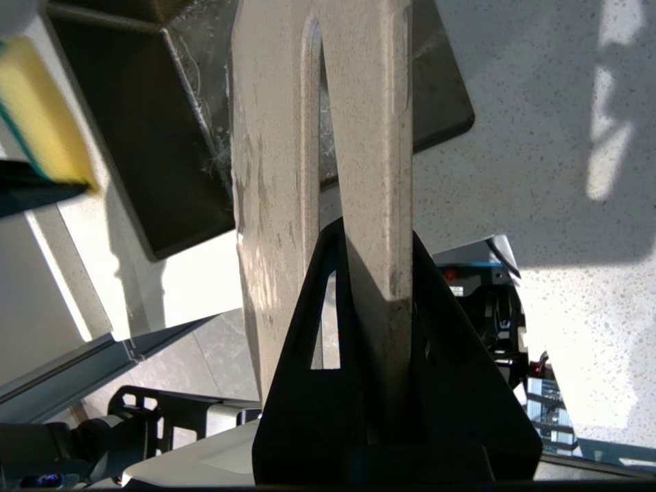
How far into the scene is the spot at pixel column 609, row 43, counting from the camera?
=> about 13.8 inches
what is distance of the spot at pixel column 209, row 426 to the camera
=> about 25.1 inches
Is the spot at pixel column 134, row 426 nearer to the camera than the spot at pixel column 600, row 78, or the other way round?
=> the spot at pixel column 600, row 78
